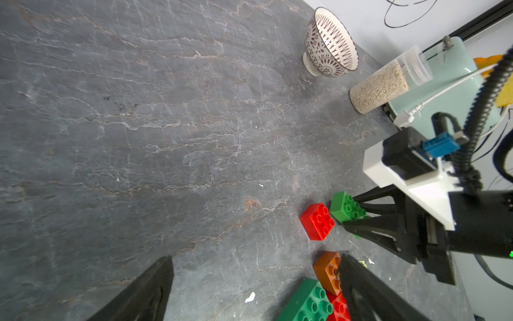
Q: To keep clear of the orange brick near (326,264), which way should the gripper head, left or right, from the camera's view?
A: left
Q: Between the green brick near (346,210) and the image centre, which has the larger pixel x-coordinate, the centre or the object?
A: the object
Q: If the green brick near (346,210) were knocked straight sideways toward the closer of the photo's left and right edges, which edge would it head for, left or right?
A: right
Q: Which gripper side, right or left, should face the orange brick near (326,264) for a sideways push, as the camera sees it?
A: right
